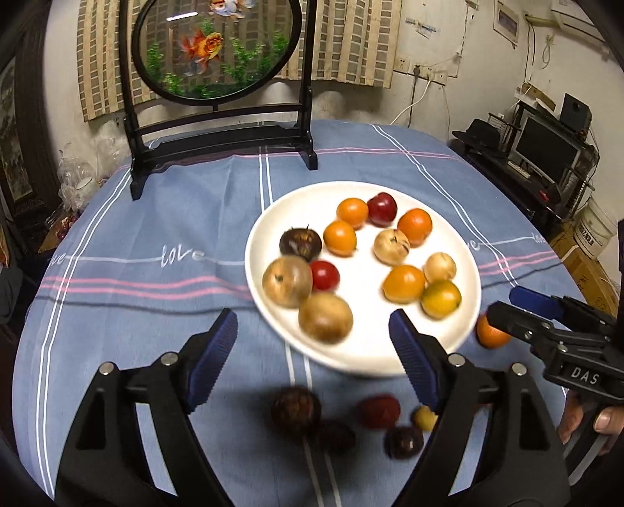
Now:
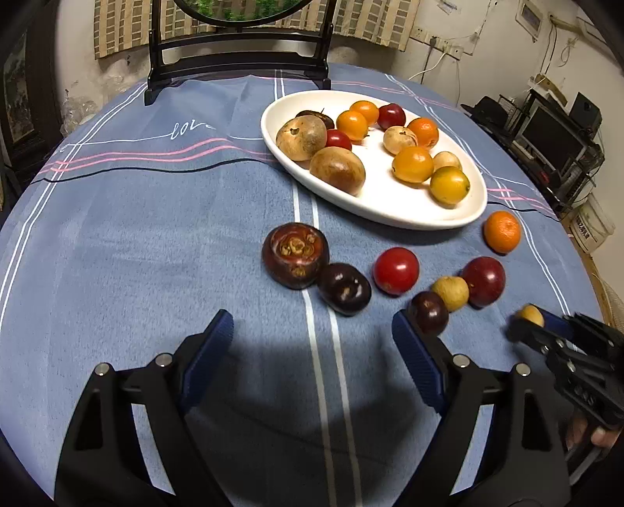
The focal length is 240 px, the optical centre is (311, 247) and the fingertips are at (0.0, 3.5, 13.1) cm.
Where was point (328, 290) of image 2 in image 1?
[320, 443]
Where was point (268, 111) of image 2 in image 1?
[252, 241]
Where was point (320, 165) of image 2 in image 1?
[306, 323]
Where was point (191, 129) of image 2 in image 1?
[179, 259]
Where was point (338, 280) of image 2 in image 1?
[327, 437]
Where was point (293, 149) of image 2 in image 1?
[280, 298]
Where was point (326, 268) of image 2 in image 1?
[319, 423]
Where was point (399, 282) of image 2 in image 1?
[382, 424]
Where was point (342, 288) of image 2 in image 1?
[333, 440]
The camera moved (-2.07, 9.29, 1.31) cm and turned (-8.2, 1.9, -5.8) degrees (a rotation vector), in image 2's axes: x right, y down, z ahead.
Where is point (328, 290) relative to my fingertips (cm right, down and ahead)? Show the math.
In image 1: (320, 443)
Lens distortion: too large to triangulate
Depth by eye ~ 12.9 cm
Right of the camera = (x - centre x) * depth / focal length = (328 - 311) * 12.9 / 240 = 0.9 cm
Down from the camera = (y - centre y) * depth / focal length = (290 - 247) * 12.9 / 240 = 2.3 cm
From the fingertips = (right, down, depth) - fingertips = (0.9, 2.3, 12.9) - (0.0, 3.5, 13.1) = (0.9, -1.2, -0.2) cm
Would closing now pinch that exact spot? maybe
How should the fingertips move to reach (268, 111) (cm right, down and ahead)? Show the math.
In image 1: (252, 241)
Lens distortion: too large to triangulate
Depth by eye ~ 21.5 cm
Right of the camera ~ -4.4 cm
Down from the camera ~ -13.9 cm
From the fingertips = (right, down, depth) - fingertips = (-4.4, -13.9, 21.5) - (0.0, 3.5, 13.1) = (-4.4, -17.4, 8.4) cm
Would closing now pinch that exact spot? no
